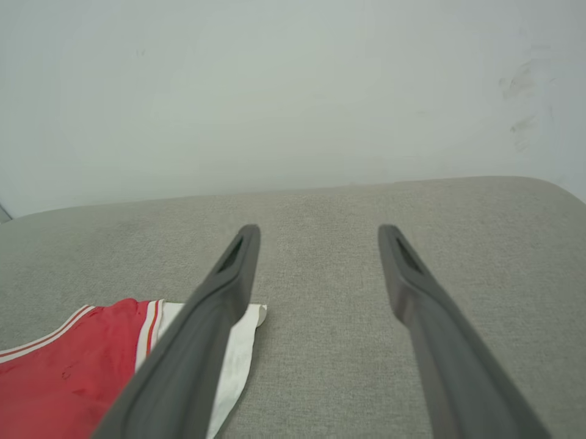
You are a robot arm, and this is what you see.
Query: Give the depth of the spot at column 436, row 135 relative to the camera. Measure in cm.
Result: Depth: 60.0 centimeters.
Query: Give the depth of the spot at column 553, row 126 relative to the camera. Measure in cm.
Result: Depth: 54.9 centimeters.
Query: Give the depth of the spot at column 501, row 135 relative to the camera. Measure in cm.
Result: Depth: 57.7 centimeters.
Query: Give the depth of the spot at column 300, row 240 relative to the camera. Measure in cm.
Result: Depth: 39.0 centimeters.
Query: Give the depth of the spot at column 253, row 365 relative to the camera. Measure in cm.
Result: Depth: 26.3 centimeters.
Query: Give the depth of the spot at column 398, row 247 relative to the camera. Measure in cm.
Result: Depth: 9.2 centimeters.
